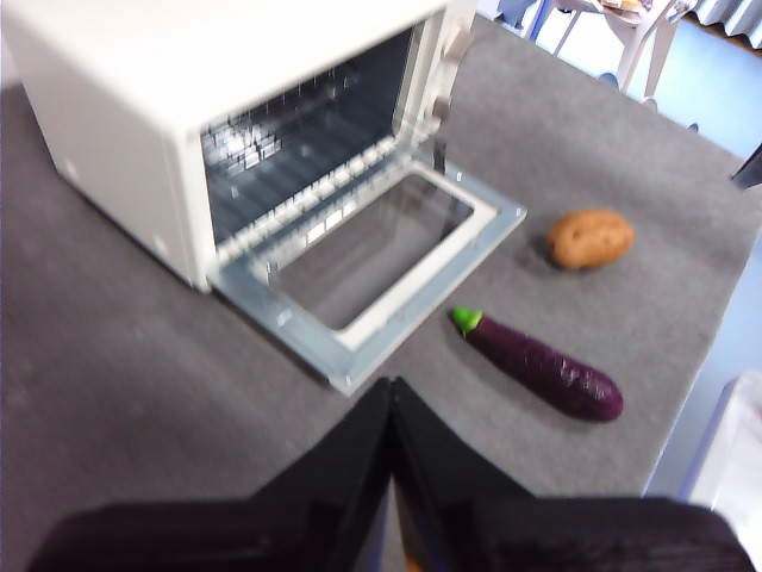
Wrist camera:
Measure longest side of the brown potato. Roughly is fine.
9 centimeters

Which of these is closer to the viewer: the eggplant or the open door?
the eggplant

Find the true width of the eggplant. Roughly is fine.
4 centimeters

would the brown potato be more than 20 centimeters across
Reply YES or NO.
NO

what is distance of the brown potato to the camera
Roughly is fine.
56 centimeters

